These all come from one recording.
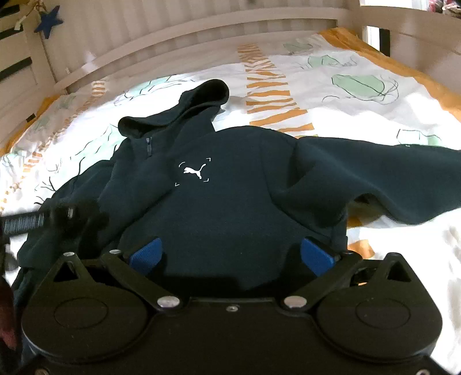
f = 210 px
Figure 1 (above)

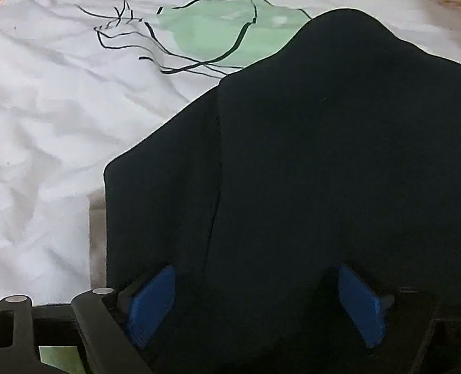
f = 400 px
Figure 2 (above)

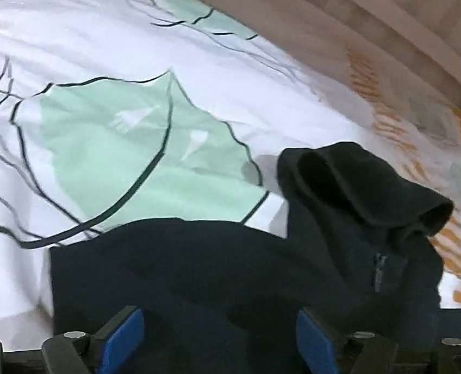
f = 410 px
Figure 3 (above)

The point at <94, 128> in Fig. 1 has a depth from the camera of 21.3 inches.
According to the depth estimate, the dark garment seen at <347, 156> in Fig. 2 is 5.8 inches from the camera.
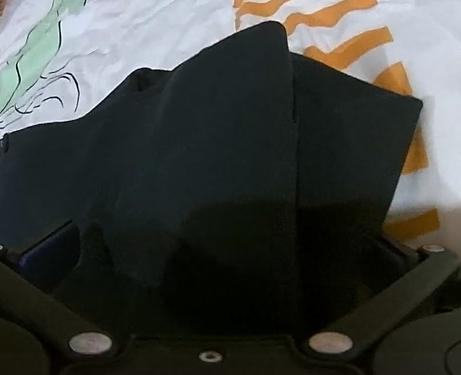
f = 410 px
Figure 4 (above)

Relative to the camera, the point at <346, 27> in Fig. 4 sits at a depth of 6.6 inches.
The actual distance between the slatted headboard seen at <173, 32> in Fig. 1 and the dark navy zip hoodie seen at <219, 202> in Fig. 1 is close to 40.6 inches.
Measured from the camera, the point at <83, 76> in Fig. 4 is 13.3 inches away.
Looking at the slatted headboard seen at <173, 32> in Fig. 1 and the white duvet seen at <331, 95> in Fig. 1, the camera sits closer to the white duvet.
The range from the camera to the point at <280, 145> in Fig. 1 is 10.0 inches.
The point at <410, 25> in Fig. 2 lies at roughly 20.1 inches from the camera.
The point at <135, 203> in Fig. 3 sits 11.0 inches from the camera.
